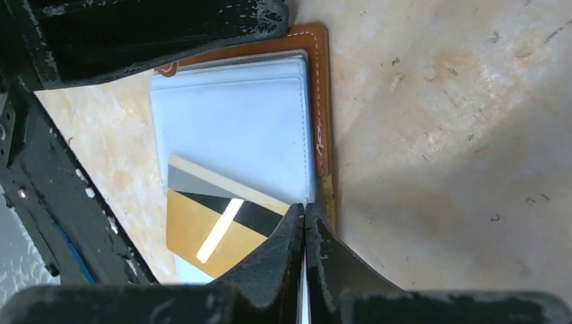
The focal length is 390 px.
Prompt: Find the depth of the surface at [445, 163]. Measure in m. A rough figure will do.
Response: That's 0.13 meters.

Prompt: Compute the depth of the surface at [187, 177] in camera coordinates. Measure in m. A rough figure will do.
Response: Approximately 0.20 meters.

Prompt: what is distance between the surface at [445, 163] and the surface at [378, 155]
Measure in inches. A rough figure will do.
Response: roughly 1 inch

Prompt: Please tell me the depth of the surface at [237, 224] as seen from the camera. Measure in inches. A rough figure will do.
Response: That's 7 inches.

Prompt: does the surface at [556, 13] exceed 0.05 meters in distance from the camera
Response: Yes

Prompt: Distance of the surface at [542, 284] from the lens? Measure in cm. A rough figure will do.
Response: The surface at [542, 284] sits about 11 centimeters away.

